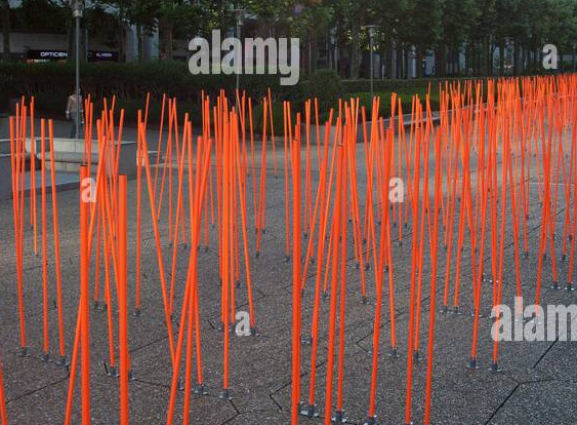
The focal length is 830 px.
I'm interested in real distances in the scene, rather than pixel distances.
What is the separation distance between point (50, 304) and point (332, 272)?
275 centimetres

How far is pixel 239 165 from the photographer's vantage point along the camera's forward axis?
7736 mm

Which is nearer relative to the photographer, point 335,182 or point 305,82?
point 335,182

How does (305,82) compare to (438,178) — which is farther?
(305,82)

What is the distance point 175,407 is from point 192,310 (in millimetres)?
602

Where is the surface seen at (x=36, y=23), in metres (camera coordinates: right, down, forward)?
(-16.37, -12.21, 51.83)

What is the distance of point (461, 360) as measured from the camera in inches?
246

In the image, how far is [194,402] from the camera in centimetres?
538

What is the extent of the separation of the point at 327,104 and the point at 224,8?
406 inches

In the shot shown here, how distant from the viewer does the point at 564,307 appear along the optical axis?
24.7 feet

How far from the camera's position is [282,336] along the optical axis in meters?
6.83

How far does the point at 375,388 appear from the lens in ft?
18.2

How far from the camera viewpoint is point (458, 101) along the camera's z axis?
12.8m

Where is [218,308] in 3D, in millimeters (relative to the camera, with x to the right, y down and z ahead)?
(-635, 848, 7590)

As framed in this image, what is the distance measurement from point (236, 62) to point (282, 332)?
20.1m

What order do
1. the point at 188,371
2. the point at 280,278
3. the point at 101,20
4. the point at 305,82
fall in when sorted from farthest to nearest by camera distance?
the point at 101,20 > the point at 305,82 > the point at 280,278 > the point at 188,371

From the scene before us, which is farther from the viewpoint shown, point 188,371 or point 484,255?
point 484,255

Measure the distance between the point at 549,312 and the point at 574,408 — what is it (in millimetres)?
2186

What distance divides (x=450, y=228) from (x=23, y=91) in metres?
29.0

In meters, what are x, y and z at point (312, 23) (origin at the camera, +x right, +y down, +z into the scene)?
(1.09, -8.72, 37.52)

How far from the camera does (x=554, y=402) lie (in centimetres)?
544

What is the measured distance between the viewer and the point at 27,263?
366 inches

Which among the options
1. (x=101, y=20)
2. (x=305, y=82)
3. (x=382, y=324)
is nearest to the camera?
(x=382, y=324)
